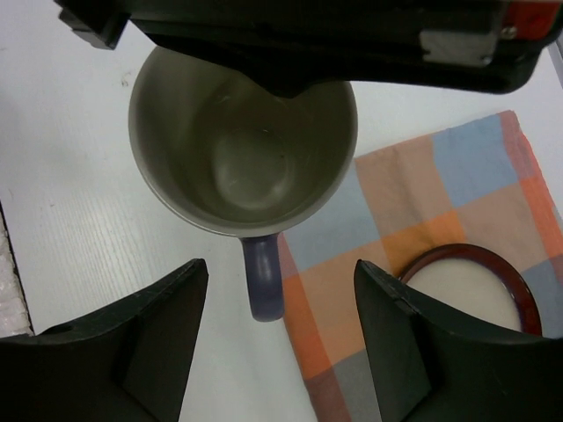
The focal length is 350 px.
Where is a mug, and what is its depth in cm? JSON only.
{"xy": [208, 135], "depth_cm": 16.6}
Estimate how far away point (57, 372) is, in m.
0.054
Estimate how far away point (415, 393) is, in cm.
8.0
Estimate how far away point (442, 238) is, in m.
0.406
